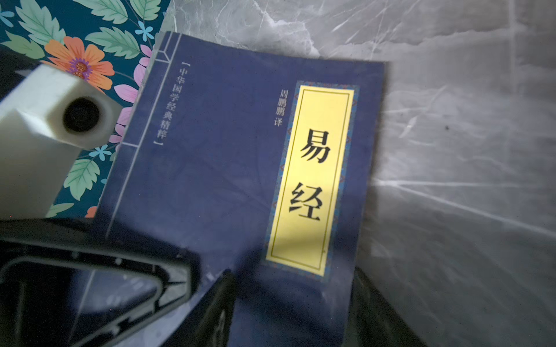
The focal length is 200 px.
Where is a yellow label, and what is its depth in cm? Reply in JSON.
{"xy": [307, 195], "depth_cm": 9.1}
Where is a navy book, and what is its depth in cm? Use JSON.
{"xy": [242, 168], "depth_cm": 10.1}
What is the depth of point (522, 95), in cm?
6.9
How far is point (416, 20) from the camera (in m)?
0.092
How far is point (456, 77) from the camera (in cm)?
8.0
